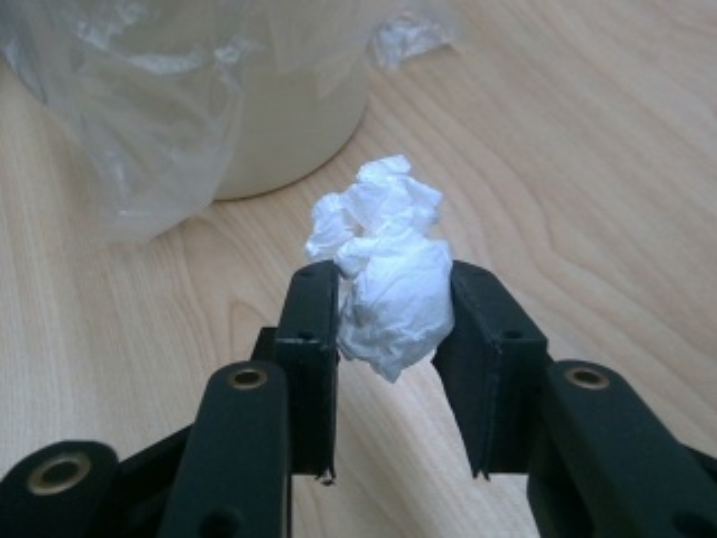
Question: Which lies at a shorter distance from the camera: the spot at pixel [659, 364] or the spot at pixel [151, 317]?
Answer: the spot at pixel [659, 364]

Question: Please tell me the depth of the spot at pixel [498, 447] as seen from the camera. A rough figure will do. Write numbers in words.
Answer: eight centimetres

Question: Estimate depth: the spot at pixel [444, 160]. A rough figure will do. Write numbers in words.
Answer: twenty-two centimetres

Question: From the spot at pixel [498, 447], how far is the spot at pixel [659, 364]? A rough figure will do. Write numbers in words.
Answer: twelve centimetres

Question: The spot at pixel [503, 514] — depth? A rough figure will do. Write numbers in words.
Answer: fifteen centimetres

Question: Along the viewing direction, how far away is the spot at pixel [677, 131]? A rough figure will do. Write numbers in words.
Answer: twenty-two centimetres

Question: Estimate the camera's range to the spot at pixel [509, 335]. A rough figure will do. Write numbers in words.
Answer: eight centimetres

